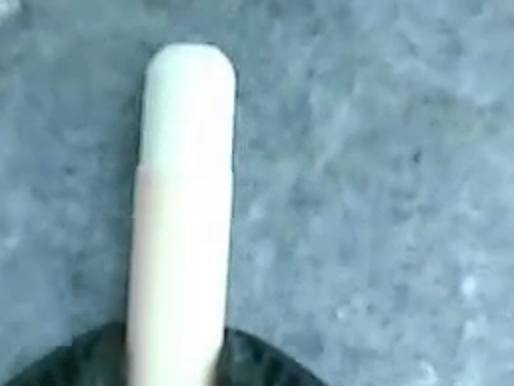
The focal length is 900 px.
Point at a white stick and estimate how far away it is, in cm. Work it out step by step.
Location: (189, 101)
Opposite edges: (129, 353), (215, 358)
Apparent size = sqrt((215 - 129)**2 + (358 - 353)**2) = 86 px
True size ~ 1.1 cm
Depth = focal length * true size / apparent size = 900 * 1.1 / 86 = 11.5 cm
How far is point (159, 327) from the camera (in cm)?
11.1
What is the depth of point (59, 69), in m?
0.11
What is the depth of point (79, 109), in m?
0.11
